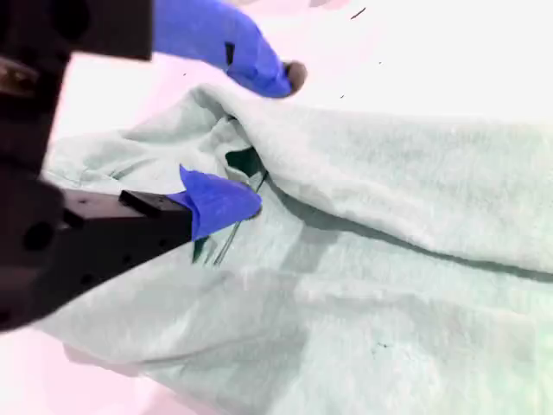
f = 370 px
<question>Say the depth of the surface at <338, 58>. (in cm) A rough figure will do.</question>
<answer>19</answer>
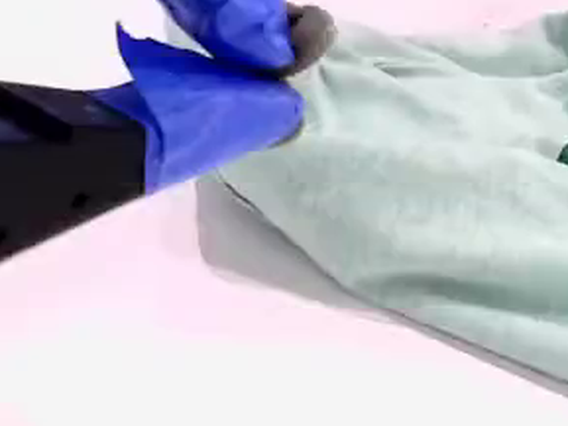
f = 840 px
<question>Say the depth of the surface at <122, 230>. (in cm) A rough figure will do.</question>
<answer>19</answer>
